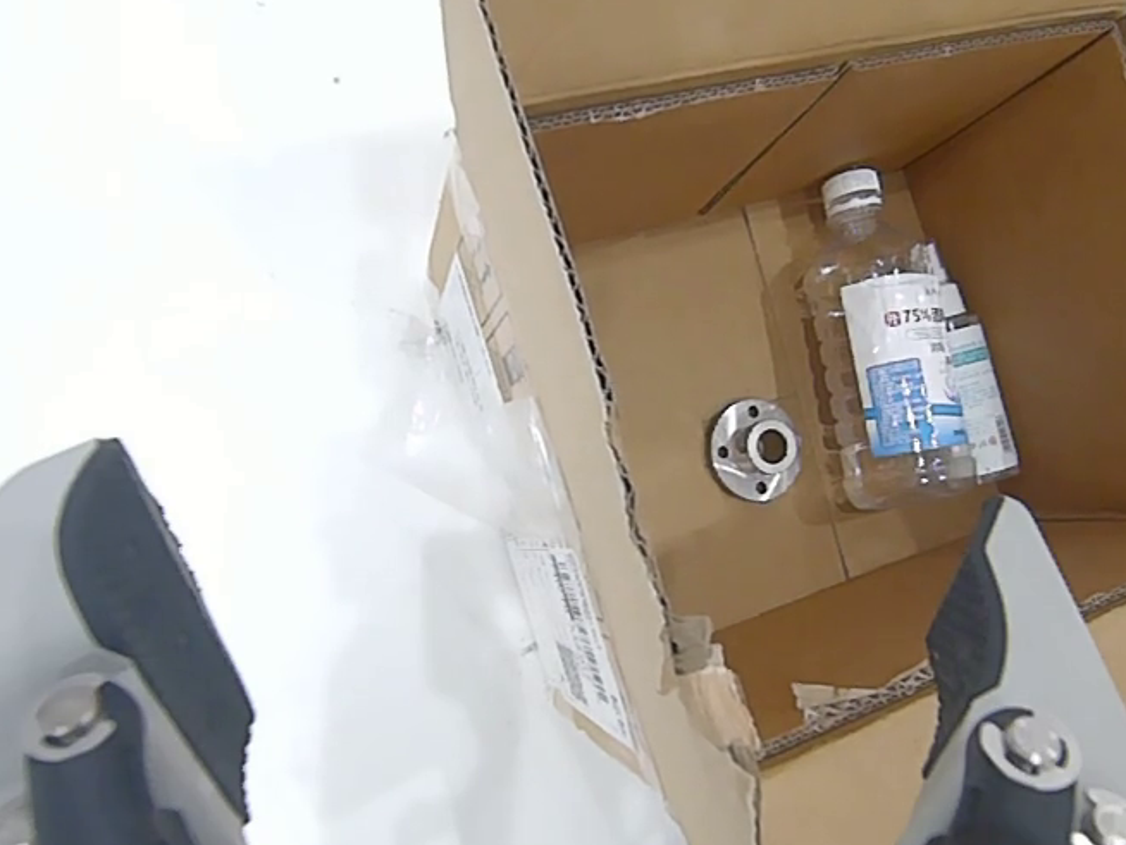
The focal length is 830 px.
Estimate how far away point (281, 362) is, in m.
0.402
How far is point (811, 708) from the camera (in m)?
0.300
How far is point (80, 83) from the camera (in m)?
0.387
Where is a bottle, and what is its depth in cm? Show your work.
Position in the image: (873, 303)
Edges: (816, 347), (945, 325)
Size in the image = sqrt((945 - 816)**2 + (347 - 325)**2) = 131 px
Actual size ~ 6.5 cm
Distance = focal length * actual size / size in the image = 830 * 6.5 / 131 = 41.2 cm
